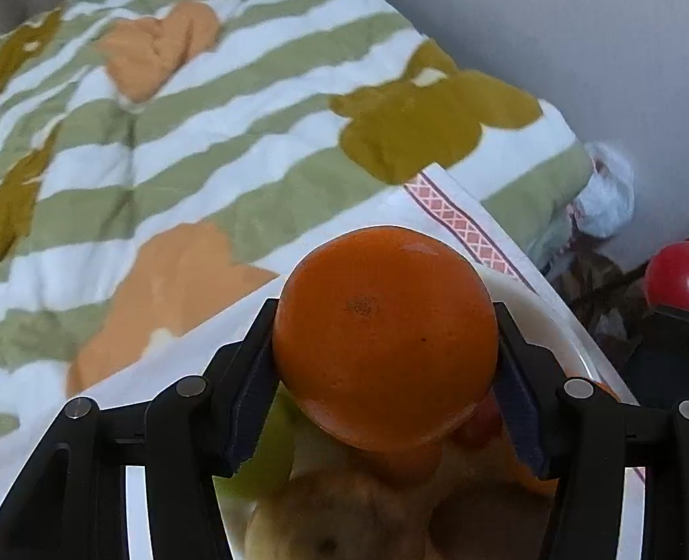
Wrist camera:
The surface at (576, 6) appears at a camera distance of 43.4 cm.
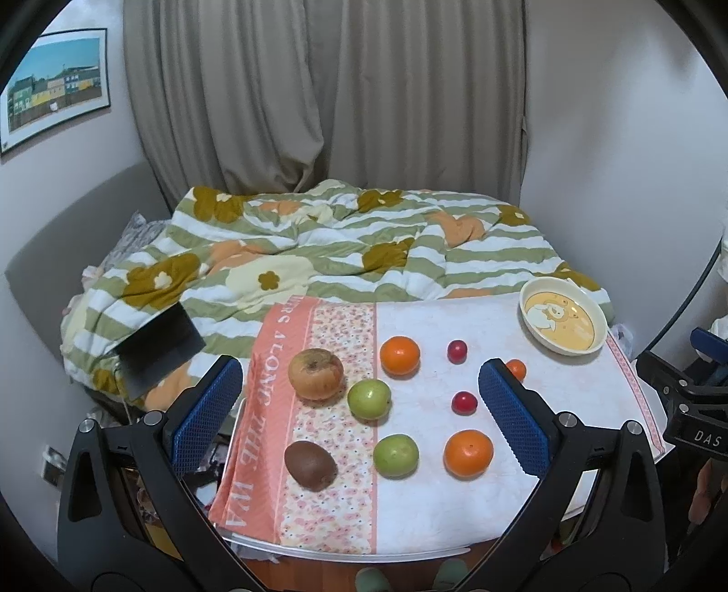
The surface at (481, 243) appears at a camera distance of 100.3 cm.
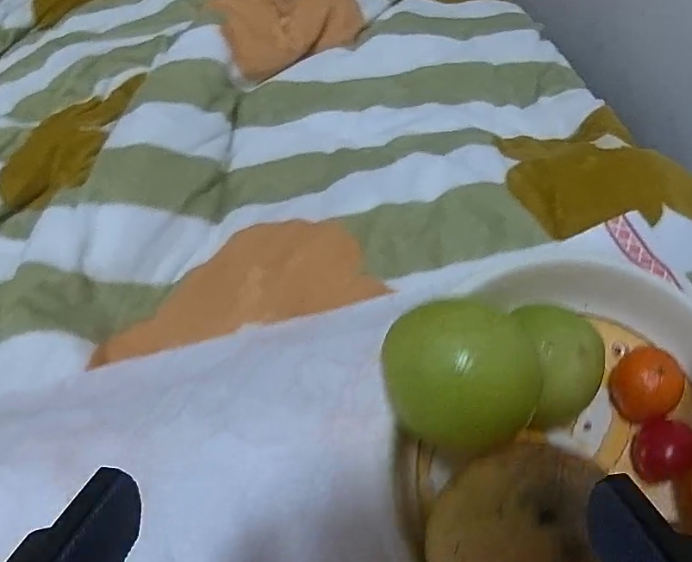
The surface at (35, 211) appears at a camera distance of 51.5 cm.
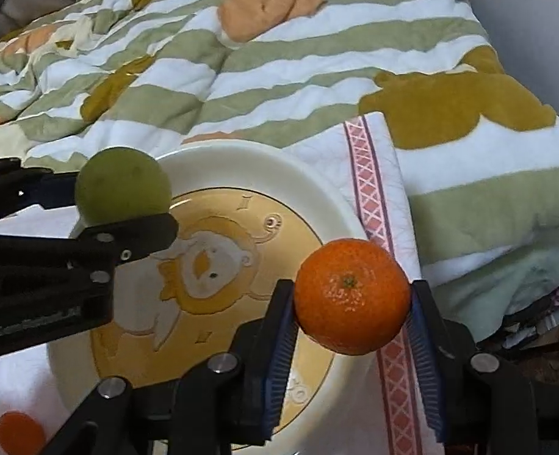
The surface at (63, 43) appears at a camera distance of 82.0 cm.
